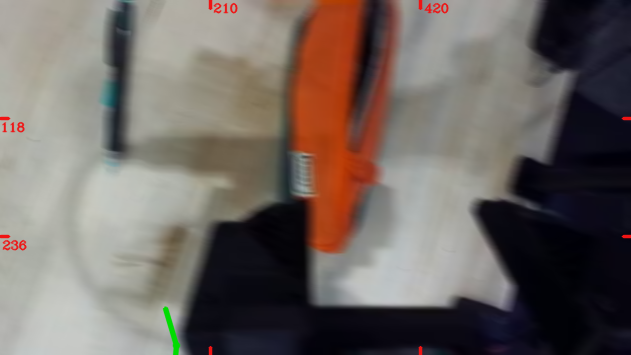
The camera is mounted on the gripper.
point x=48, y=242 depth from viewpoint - 0.295 m.
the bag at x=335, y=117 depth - 0.255 m.
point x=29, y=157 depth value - 0.292 m.
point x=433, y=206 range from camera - 0.385 m.
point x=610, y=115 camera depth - 1.500 m.
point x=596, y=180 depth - 0.335 m.
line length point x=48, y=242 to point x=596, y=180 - 0.486 m.
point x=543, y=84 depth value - 0.425 m.
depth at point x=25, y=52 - 0.292 m.
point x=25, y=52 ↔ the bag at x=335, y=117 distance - 0.260 m.
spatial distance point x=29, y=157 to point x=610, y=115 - 1.925 m.
